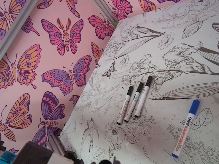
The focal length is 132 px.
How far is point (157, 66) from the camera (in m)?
0.443
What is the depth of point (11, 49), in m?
0.563
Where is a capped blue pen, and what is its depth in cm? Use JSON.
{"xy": [185, 128], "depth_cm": 30.1}
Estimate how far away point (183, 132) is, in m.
0.300
